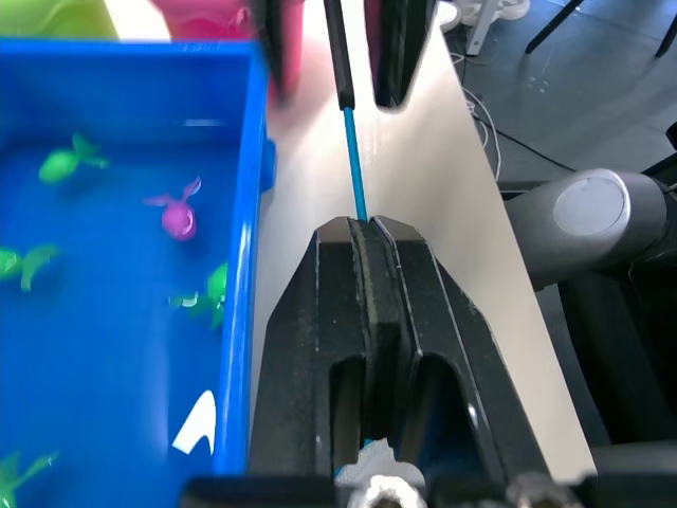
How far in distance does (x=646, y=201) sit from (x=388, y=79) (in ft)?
1.13

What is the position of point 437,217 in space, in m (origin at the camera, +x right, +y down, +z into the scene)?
(0.066, -0.024, 0.275)

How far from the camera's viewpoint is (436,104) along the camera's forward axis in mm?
322

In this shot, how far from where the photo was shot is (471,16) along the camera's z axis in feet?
3.98

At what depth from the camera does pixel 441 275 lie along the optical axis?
6.9 cm

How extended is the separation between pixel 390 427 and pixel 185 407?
0.16m

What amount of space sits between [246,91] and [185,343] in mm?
139

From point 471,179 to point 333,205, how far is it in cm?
10.1

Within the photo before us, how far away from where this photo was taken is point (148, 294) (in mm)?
223

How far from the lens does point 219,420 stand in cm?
13.9

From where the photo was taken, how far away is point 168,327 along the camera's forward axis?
21.6 cm

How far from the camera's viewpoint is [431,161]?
0.30 metres

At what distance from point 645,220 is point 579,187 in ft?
0.19

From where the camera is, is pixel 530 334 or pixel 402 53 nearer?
pixel 402 53

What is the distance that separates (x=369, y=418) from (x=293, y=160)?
0.779 feet

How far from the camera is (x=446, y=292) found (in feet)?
0.22

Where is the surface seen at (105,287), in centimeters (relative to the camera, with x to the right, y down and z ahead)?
(-12.6, 1.8, 22.4)

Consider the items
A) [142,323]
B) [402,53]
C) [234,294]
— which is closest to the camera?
[402,53]

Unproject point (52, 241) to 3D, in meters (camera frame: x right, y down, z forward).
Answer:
(-0.161, -0.007, 0.232)

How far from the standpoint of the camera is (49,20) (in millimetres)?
224

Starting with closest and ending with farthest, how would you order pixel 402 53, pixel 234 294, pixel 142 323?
1. pixel 402 53
2. pixel 234 294
3. pixel 142 323

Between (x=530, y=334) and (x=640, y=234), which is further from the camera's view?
(x=640, y=234)

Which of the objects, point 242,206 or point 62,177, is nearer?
point 242,206
